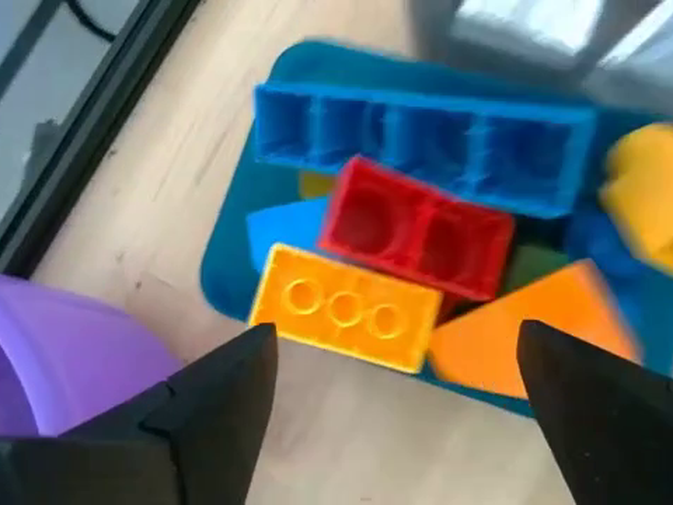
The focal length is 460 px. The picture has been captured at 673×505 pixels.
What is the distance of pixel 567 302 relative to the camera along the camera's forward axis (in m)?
0.142

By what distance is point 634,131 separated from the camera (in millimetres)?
173

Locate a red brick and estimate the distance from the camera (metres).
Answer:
[418,233], 0.161 metres

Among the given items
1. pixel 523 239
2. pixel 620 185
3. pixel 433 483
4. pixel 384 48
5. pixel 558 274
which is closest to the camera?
pixel 558 274

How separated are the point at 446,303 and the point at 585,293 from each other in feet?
0.156

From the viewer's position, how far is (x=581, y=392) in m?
0.079

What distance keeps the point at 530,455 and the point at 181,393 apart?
204 mm

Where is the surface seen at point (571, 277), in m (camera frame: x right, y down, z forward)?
(0.074, 0.008, 0.141)

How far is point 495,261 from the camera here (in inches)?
6.56

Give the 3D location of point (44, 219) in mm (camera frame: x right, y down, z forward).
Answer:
(-172, -19, 271)

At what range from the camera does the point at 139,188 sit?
27.9 centimetres

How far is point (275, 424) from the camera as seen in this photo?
240 mm

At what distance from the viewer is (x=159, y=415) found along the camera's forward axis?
64 millimetres

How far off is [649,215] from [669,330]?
49 millimetres

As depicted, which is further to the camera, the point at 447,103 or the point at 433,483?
the point at 433,483

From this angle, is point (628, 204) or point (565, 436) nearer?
point (565, 436)

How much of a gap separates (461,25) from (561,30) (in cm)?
5.0

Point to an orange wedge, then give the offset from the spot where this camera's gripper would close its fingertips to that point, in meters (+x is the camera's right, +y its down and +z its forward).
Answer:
(497, 342), offset (0.042, 0.011, 0.046)

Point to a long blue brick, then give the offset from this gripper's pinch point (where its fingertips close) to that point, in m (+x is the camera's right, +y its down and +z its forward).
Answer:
(422, 139), offset (0.019, -0.063, 0.063)

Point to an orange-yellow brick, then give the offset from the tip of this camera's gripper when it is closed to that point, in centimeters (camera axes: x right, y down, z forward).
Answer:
[342, 309], offset (-1.2, 0.0, 5.6)

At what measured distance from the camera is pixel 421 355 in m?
0.162
